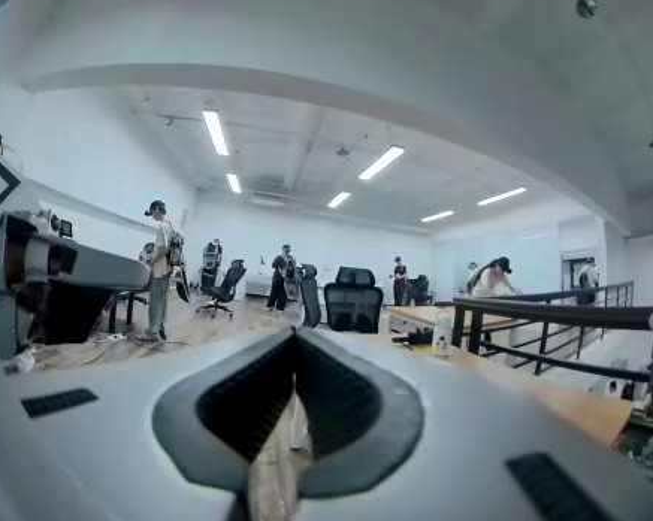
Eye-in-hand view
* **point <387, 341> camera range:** 1.245 m
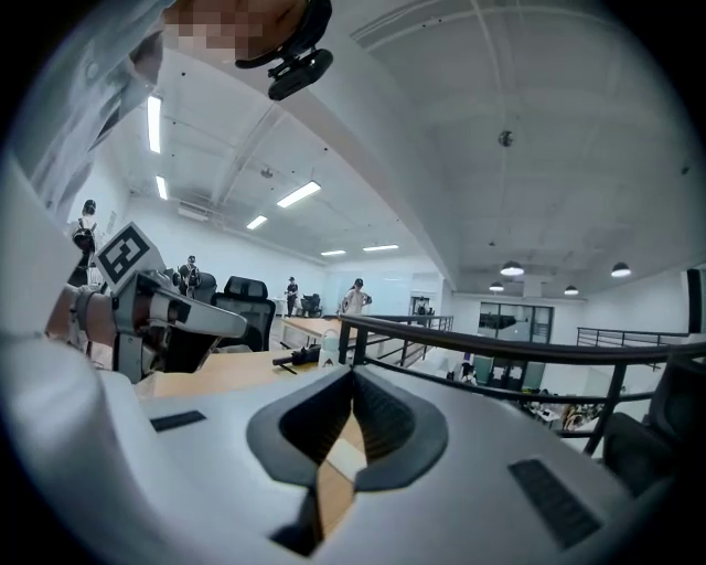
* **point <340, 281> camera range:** 6.164 m
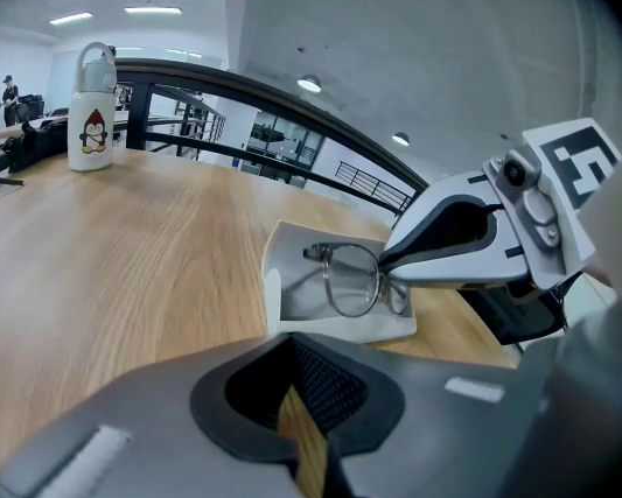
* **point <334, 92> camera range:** 4.238 m
